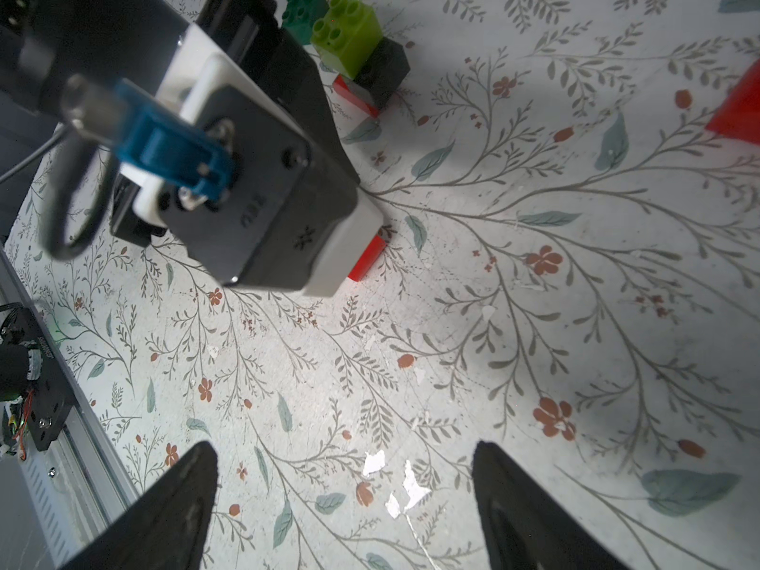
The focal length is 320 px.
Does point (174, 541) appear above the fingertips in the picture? no
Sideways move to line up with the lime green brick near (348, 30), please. 0.2 cm left
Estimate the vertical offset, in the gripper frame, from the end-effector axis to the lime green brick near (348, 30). 12.7 cm up
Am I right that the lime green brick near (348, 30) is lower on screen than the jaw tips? no
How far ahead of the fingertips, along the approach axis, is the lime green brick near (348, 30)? 17.1 cm
